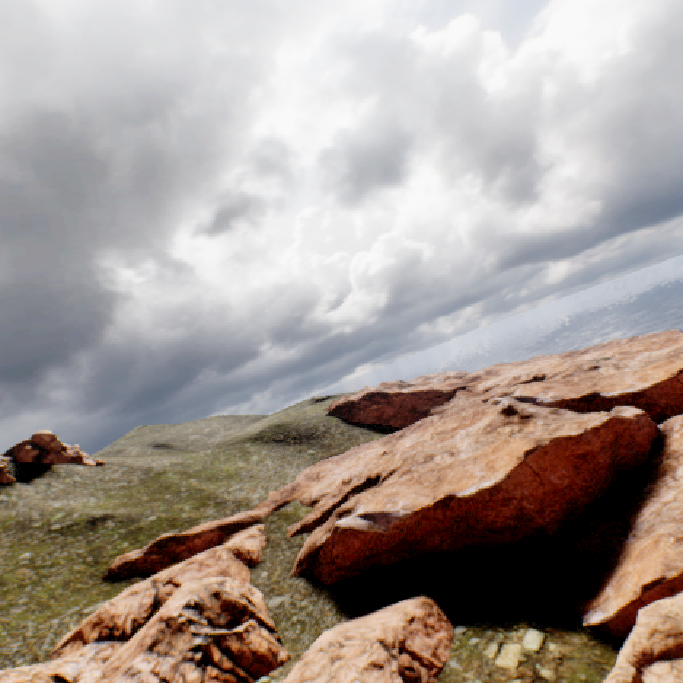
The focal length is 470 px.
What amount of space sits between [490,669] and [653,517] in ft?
63.6

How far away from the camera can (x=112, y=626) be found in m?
41.9

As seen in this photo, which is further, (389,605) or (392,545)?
(392,545)

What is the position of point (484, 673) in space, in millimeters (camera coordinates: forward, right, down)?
(34107, 9898, 23051)

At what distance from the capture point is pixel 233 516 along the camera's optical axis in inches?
2341

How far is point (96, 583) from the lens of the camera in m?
52.5

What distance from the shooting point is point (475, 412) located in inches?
2891

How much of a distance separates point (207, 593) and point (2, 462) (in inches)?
2235

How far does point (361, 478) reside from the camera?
59.6 m

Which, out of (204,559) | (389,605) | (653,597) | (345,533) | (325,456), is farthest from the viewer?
(325,456)

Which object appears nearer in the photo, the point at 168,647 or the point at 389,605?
the point at 168,647

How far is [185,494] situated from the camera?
233 ft

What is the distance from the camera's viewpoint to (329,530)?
49211 mm

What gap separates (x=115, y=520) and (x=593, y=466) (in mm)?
59714

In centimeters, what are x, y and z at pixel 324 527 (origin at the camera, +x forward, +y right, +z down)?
(5028, -188, 1952)

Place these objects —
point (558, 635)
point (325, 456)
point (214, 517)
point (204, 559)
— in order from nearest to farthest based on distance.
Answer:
point (558, 635), point (204, 559), point (214, 517), point (325, 456)

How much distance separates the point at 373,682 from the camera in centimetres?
3135

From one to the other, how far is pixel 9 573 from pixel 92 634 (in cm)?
2170

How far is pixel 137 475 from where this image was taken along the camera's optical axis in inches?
3146

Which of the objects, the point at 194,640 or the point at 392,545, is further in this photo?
the point at 392,545

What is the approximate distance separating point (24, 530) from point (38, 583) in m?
13.7

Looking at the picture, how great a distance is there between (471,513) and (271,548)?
23.3 m

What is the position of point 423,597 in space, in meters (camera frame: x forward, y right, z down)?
(40.15, 6.72, 21.19)
